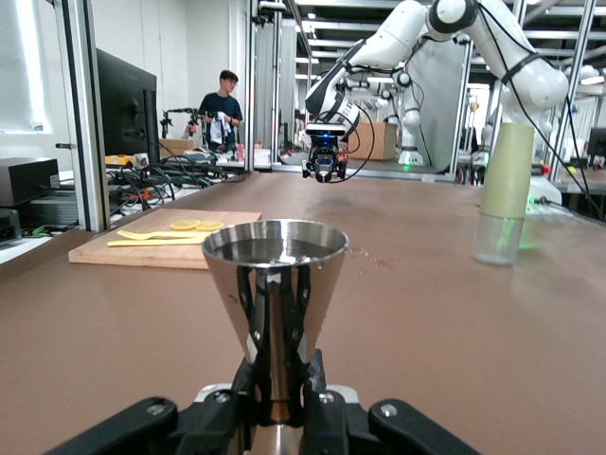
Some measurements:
Query: Work out how far point <565, 277> is from the camera's viewpoint.
Result: About 579 millimeters.
Query: Work out how far point <203, 311> is from the camera's viewpoint.
Result: About 416 millimeters.
Query: Work out how far point <301, 206> is from the camera's viewpoint.
Result: About 1057 millimeters.
Query: Work out how far point <57, 223> is from the camera's viewpoint.
Result: About 701 millimeters.
Query: Work out how far point <479, 300> is from the camera's viewpoint.
Result: About 479 millimeters.
Query: Work out how far point <513, 135> is from the camera's viewpoint.
Result: About 575 millimeters.
